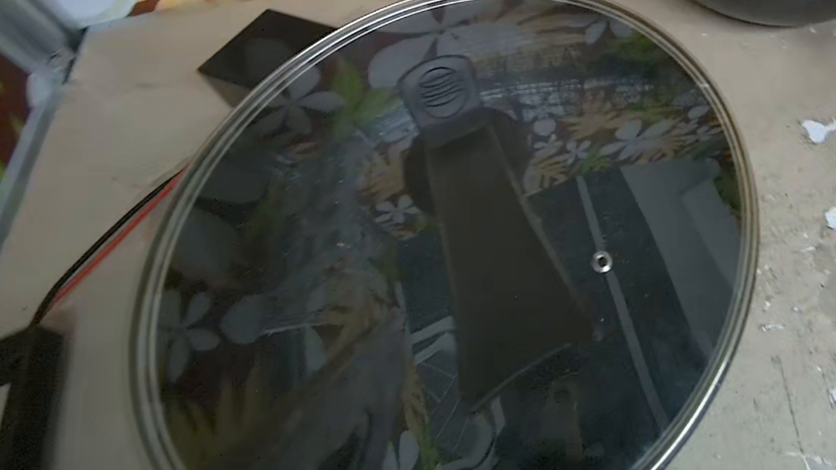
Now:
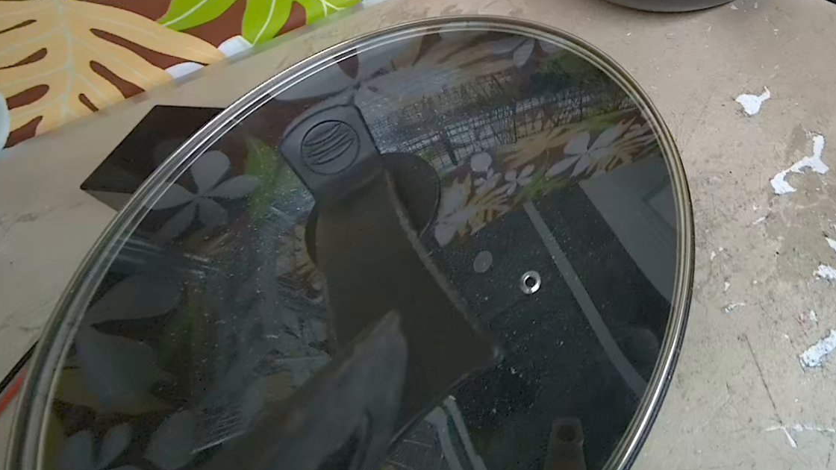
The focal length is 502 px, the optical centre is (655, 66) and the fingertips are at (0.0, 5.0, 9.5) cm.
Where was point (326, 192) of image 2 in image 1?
[433, 133]
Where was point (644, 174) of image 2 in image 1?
[682, 172]
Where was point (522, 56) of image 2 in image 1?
[593, 34]
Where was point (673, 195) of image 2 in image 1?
[735, 206]
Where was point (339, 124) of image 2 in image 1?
[451, 73]
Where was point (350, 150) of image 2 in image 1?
[458, 99]
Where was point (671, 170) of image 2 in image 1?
[742, 183]
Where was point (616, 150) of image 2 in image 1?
[662, 144]
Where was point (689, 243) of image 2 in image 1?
[749, 259]
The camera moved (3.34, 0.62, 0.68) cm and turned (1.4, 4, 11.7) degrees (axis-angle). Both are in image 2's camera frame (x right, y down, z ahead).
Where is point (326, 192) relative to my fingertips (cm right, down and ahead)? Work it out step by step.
Match in image 1: (433, 133)
Lens distortion: small
Corrected for the turn = (433, 133) rotated by (-1.4, -4, -11.7) degrees = (409, 197)
Shift in x = 409 - 326 = 83 px
Pixels from centre = 409 - 655 = -246 px
Depth = (focal length * move right - pixels from centre * move ahead) / shift = (502 * 3.34 - (-246) * 0.68) / 83 = (1676.68 - (-167.28)) / 83 = 1843.96 / 83 = 22.2 cm
Right of the camera: about -14.6 cm
Down from the camera: about 5.3 cm
From the fingertips = (right, down, depth) - fingertips = (-14.6, 5.3, 22.2) - (0.0, 5.0, 9.5) = (-14.6, 0.3, 12.7) cm
Between the fingers? no
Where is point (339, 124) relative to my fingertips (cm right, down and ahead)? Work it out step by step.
Match in image 1: (451, 73)
Lens distortion: small
Corrected for the turn = (451, 73) rotated by (-1.4, -4, -11.7) degrees = (416, 132)
Shift in x = 416 - 339 = 77 px
Pixels from centre = 416 - 655 = -239 px
Depth = (focal length * move right - pixels from centre * move ahead) / shift = (502 * 3.34 - (-239) * 0.68) / 77 = (1676.68 - (-162.52)) / 77 = 1839.2 / 77 = 23.9 cm
Right of the camera: about -15.1 cm
Down from the camera: about 2.6 cm
From the fingertips = (right, down, depth) - fingertips = (-15.1, 2.6, 23.9) - (0.0, 5.0, 9.5) = (-15.1, -2.4, 14.4) cm
Between the fingers? no
